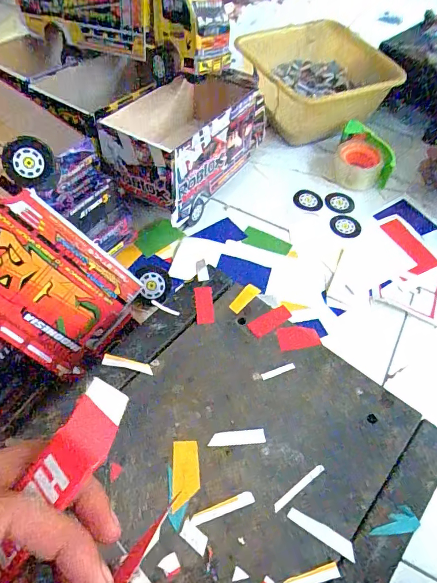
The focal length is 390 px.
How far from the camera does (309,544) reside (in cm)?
27.0

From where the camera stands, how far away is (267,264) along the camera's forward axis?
65.8 cm

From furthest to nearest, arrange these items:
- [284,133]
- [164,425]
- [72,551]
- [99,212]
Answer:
[284,133]
[99,212]
[164,425]
[72,551]

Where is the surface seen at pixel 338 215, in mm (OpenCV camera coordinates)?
(220, -137, 723)

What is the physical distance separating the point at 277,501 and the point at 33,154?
401mm

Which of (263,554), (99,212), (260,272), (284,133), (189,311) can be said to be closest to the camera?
(263,554)

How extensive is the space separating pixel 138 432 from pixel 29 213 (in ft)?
0.81

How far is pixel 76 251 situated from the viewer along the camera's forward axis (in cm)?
42.6

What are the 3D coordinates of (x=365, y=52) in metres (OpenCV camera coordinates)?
(0.309, -0.503, 0.846)

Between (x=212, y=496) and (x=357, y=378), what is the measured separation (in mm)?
155

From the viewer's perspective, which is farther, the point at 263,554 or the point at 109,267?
the point at 109,267

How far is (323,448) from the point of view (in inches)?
12.09

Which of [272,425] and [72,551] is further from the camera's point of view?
[272,425]

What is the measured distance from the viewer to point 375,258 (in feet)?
2.21

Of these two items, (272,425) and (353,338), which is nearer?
(272,425)

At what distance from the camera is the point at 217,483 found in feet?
0.96

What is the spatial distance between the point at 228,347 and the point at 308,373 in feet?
0.24

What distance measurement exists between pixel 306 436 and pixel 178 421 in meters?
0.10

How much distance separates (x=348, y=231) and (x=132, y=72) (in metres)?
0.45

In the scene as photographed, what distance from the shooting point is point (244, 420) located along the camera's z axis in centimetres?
31.8

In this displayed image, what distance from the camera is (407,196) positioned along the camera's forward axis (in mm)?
747

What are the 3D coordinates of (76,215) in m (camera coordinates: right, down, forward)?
(-0.195, -0.104, 0.552)

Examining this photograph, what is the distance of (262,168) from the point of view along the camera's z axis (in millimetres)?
784
